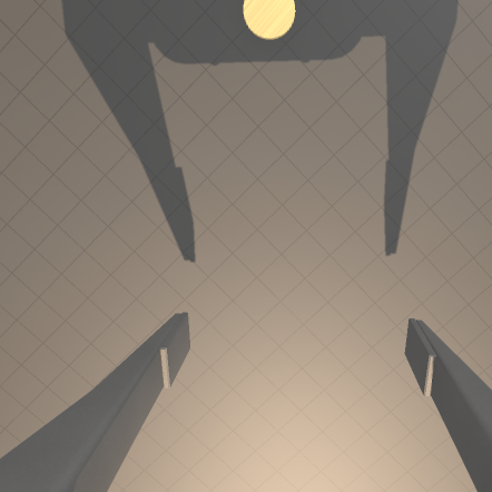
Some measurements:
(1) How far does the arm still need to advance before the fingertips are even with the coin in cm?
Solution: 4.9 cm
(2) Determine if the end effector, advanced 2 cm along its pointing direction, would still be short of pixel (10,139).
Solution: Yep
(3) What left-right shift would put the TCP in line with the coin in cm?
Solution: Left: 1.3 cm
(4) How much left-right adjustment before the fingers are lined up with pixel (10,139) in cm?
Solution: Left: 12.7 cm
